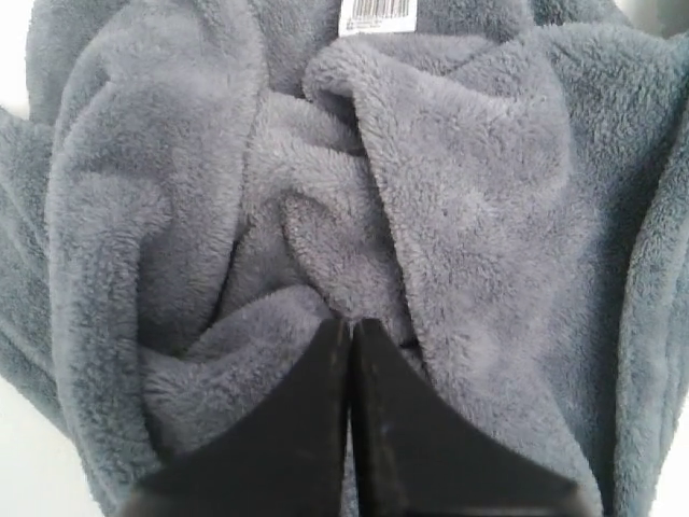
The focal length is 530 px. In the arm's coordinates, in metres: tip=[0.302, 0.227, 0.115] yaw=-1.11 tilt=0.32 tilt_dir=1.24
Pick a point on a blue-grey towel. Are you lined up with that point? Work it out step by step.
Blue-grey towel: at (230, 175)
Going straight down, the gripper lands at: (392, 299)
Error right in the image: about -0.063 m
Error up in the image: about 0.045 m
Image right, in the arm's axes = (cos(yaw), sin(yaw)) = (cos(-1.11), sin(-1.11)) = (0.445, -0.896)
Image up, in the arm's axes = (-sin(yaw), cos(yaw)) = (0.896, 0.445)
Move = error right * image right + error up * image up = -0.063 * (0.445, -0.896) + 0.045 * (0.896, 0.445) = (0.012, 0.076) m
New position = tip + move = (0.302, 0.227) + (0.012, 0.076) = (0.314, 0.303) m
Length of the move = sqrt(0.012^2 + 0.076^2) = 0.077 m
Lined up (within 0.02 m)? 0.077 >= 0.02, so no
